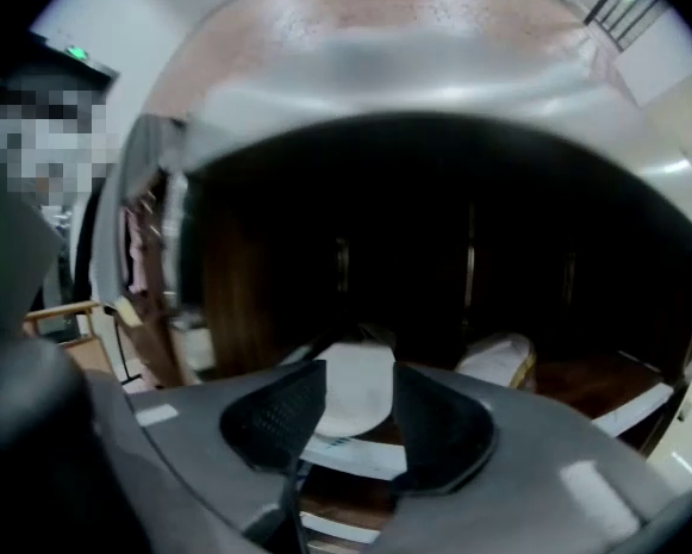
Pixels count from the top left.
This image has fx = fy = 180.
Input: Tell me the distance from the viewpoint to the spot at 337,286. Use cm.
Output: The z-distance from the camera to the spot at 337,286 is 47.8cm.
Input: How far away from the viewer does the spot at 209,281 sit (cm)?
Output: The distance from the camera to the spot at 209,281 is 17.5cm.
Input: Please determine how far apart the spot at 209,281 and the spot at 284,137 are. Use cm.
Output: distance from the spot at 209,281 to the spot at 284,137 is roughly 16.9cm
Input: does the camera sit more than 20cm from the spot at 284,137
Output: no
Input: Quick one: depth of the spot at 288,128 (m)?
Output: The spot at 288,128 has a depth from the camera of 0.074m.
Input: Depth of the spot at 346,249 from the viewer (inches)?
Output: From where the picture was taken, the spot at 346,249 is about 18.3in away.
